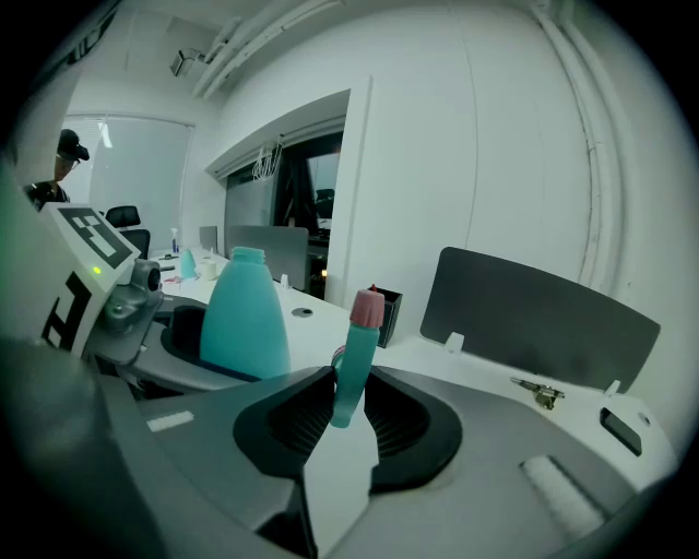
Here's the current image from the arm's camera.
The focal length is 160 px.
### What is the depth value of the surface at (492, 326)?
around 30.0 cm

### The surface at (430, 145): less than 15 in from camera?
nope

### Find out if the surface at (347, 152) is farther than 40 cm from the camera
yep

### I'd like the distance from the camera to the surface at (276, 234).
around 63.9 cm

